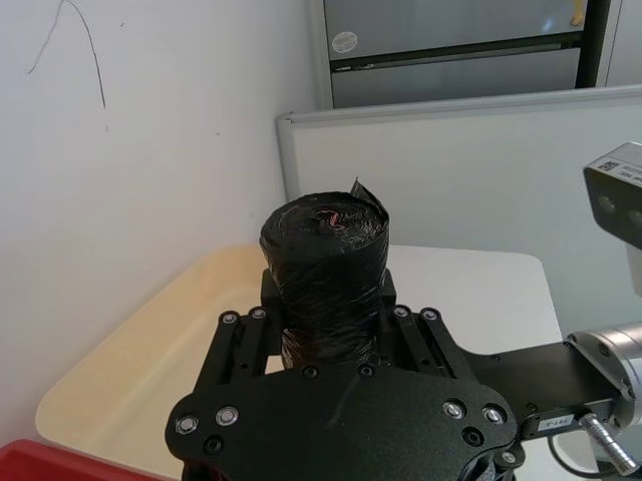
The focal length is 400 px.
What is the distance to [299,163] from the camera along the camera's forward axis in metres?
0.92

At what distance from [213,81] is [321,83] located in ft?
1.65

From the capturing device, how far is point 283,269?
146 millimetres

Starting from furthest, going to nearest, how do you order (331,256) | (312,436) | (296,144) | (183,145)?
(296,144) > (183,145) > (331,256) > (312,436)

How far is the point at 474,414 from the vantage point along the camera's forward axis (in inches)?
3.85

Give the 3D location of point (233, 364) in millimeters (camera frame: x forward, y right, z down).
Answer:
(136, -30, 41)

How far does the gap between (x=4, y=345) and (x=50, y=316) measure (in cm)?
4.8

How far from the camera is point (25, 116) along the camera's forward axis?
0.38 metres

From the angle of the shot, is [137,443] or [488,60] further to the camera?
[488,60]

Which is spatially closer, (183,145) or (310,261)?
(310,261)

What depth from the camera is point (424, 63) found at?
3.223 ft

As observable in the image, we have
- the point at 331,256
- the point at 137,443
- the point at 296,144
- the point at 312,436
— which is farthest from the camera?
the point at 296,144

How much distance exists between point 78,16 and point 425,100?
31.91 inches

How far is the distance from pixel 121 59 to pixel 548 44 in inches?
35.53

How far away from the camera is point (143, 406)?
0.43 meters

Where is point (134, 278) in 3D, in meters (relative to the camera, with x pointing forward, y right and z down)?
(0.513, -0.243, 0.043)

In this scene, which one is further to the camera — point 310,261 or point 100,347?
point 100,347

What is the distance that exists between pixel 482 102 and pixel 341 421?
78.6 centimetres

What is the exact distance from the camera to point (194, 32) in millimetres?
600

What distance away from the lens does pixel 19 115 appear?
37.0 cm

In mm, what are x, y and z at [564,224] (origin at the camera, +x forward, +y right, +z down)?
(809, 500, -41)

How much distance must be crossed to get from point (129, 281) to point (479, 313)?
1.523 ft

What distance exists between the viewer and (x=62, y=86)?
16.09 inches
